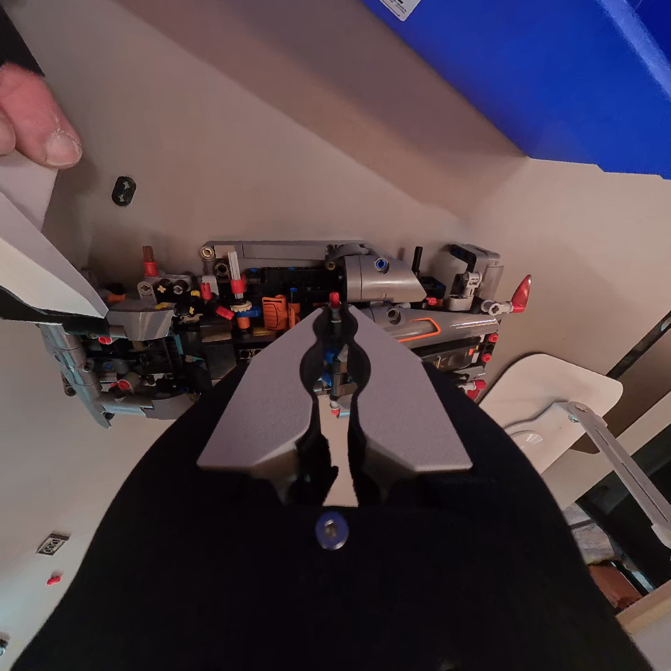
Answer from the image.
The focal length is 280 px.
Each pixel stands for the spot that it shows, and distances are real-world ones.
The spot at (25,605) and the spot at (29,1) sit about fifty-five centimetres from each other.
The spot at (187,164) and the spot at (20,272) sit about nine centimetres from each other.
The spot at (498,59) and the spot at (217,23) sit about twelve centimetres from each other.
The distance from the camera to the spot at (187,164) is fifteen centimetres.
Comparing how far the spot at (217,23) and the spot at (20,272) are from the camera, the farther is the spot at (217,23).
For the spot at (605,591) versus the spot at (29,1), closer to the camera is the spot at (29,1).
